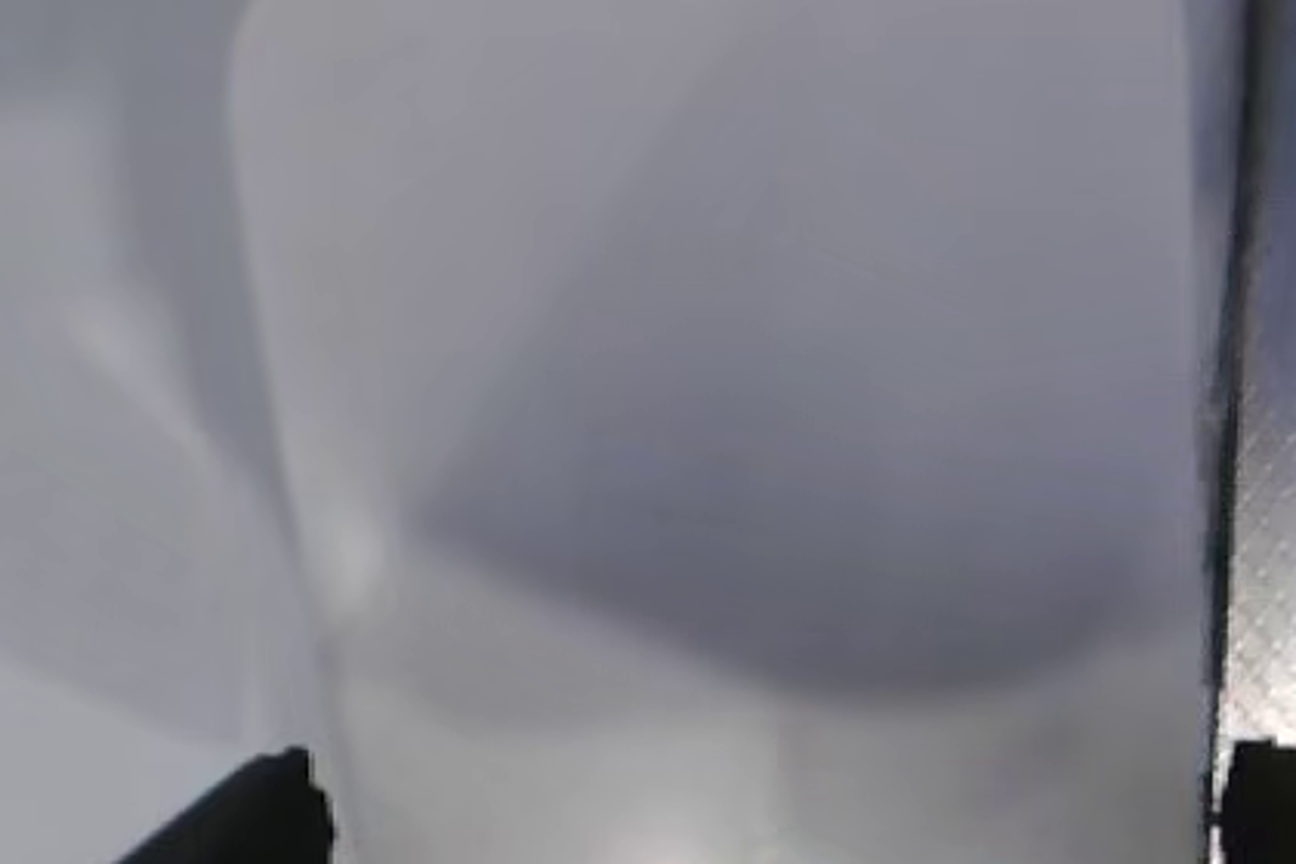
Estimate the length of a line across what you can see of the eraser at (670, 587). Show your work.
True size: about 8.5 cm
Endpoints: (317, 597), (1202, 573)
Size in pixels = sqrt((1202 - 317)^2 + (597 - 573)^2) = 885 px
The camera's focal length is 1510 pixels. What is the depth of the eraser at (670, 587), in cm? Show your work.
Depth = focal length * true size / size in pixels = 1510 * 8.5 / 885 = 14.5 cm
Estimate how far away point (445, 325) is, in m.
0.133
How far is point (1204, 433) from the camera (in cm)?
14.1
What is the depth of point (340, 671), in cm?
14.5
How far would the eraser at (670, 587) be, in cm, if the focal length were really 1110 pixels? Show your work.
Depth = focal length * true size / size in pixels = 1110 * 8.5 / 885 = 10.7 cm
